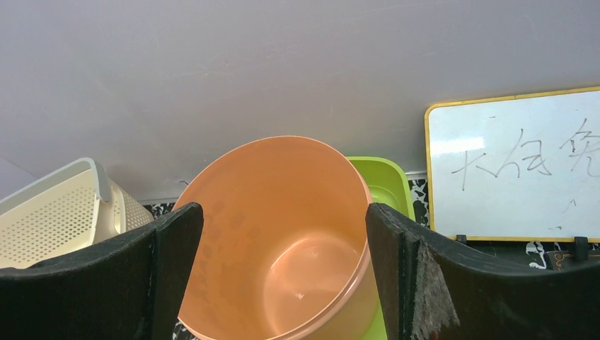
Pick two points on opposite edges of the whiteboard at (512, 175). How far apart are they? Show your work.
Actual size ~ 20.9 cm
Opposite edges: (512, 96), (512, 239)
Size in the image = 239 - 96 = 143 px
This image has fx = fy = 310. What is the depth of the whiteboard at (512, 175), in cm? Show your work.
Depth = focal length * actual size / size in the image = 310 * 20.9 / 143 = 45.3 cm
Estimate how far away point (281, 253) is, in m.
0.544
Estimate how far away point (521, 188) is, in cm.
44.0
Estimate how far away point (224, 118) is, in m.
0.545
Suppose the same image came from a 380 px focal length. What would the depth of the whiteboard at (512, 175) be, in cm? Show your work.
Depth = focal length * actual size / size in the image = 380 * 20.9 / 143 = 55.5 cm
